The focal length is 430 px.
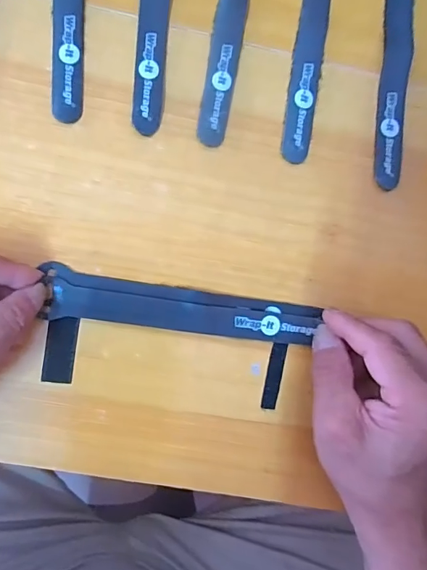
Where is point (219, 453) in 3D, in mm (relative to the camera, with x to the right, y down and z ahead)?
(3, 114, 294)

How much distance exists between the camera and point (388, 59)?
0.32 m

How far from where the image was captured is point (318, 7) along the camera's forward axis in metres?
0.31

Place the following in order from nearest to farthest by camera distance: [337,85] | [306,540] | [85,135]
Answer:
[85,135]
[337,85]
[306,540]

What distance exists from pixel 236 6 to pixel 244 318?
207 millimetres

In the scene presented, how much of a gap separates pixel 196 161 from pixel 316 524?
32.2 centimetres

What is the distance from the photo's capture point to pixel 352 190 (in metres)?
0.31

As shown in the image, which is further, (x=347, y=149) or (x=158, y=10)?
(x=347, y=149)

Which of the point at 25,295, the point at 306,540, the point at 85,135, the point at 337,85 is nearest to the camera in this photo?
the point at 25,295

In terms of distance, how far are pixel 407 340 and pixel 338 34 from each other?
20.8 centimetres

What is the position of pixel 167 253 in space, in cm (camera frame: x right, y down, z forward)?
(-3.2, -2.0, 28.4)

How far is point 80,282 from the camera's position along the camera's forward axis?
268 mm

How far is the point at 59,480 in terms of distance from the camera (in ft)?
1.23

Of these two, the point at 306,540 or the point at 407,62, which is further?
the point at 306,540

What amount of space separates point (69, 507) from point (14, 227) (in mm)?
262

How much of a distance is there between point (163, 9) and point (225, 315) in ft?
0.67

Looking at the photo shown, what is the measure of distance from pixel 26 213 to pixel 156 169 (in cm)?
8.9

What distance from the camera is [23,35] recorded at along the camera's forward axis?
0.27 metres

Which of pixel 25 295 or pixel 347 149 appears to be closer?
pixel 25 295

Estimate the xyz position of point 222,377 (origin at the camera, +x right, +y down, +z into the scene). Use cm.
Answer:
(0.5, 6.2, 29.1)

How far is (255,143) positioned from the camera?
29.8cm

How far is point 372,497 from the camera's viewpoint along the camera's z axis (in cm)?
25.5

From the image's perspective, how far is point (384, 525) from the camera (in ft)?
0.85
